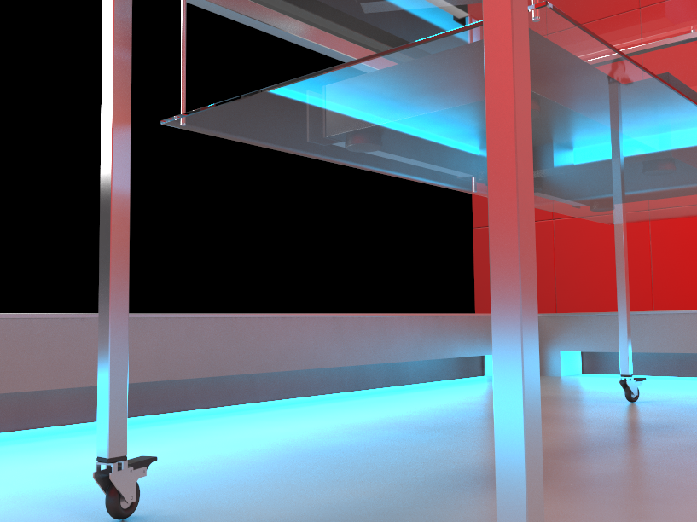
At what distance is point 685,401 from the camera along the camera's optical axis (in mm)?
2019

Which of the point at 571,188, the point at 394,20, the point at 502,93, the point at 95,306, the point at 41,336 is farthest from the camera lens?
the point at 95,306

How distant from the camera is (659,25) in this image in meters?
1.18

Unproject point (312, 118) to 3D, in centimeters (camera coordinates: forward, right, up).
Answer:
(94, -4, 18)

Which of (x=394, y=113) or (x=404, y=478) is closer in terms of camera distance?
(x=394, y=113)

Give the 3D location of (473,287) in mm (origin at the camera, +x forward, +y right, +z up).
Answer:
(4206, 696, -150)

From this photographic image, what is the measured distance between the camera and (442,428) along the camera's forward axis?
159 cm

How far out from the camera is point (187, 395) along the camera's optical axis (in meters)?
2.02

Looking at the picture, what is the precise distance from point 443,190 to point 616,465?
9.79 feet

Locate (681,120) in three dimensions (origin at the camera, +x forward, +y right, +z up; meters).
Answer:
(0.96, 0.43, 0.18)

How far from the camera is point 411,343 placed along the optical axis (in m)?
2.44

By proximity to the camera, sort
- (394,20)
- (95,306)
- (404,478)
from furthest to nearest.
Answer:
1. (95,306)
2. (394,20)
3. (404,478)

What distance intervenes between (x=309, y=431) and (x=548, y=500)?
74 cm

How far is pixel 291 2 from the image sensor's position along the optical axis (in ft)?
3.59

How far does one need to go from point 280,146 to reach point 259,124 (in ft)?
0.40

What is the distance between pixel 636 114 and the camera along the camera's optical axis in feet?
3.04

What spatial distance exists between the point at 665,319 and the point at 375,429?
159 centimetres

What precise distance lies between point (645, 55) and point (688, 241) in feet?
7.88

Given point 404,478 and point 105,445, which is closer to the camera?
point 105,445

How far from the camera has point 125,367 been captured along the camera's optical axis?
88 cm

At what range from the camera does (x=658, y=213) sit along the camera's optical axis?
1.79 meters

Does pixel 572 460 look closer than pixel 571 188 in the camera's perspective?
Yes

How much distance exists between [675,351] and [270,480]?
2067 millimetres
